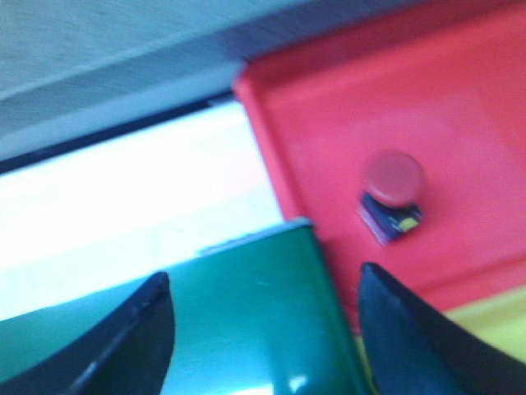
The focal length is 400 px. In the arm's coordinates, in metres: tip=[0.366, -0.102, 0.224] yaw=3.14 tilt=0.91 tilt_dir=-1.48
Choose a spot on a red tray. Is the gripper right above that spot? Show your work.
Red tray: at (424, 81)
Where the gripper would land: (301, 368)
Gap right in the picture ≈ 0.131 m
Gap up in the picture ≈ 0.250 m
Picture right, in the arm's axes = (cos(yaw), sin(yaw)) = (cos(3.14), sin(3.14)) = (-1.000, 0.002)
Picture up, in the arm's axes = (-sin(yaw), cos(yaw)) = (-0.002, -1.000)
Move = gap right × picture right + gap up × picture up = 0.131 × (-1.000, 0.002) + 0.250 × (-0.002, -1.000) = (-0.132, -0.250) m
Target = tip + move = (0.366, -0.102) + (-0.132, -0.250) = (0.234, -0.352) m
Distance to move = √((-0.132)² + (-0.250)²) = 0.283 m
Lined up (within 0.02 m)? 0.283 ≥ 0.02, so no
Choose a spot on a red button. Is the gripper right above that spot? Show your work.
Red button: at (393, 176)
Where the gripper would land: (301, 368)
Gap right in the picture ≈ 0.069 m
Gap up in the picture ≈ 0.110 m
Picture right, in the arm's axes = (cos(yaw), sin(yaw)) = (cos(3.14), sin(3.14)) = (-1.000, 0.002)
Picture up, in the arm's axes = (-sin(yaw), cos(yaw)) = (-0.002, -1.000)
Move = gap right × picture right + gap up × picture up = 0.069 × (-1.000, 0.002) + 0.110 × (-0.002, -1.000) = (-0.069, -0.110) m
Target = tip + move = (0.366, -0.102) + (-0.069, -0.110) = (0.297, -0.212) m
Distance to move = √((-0.069)² + (-0.110)²) = 0.130 m
Lined up (within 0.02 m)? 0.130 ≥ 0.02, so no
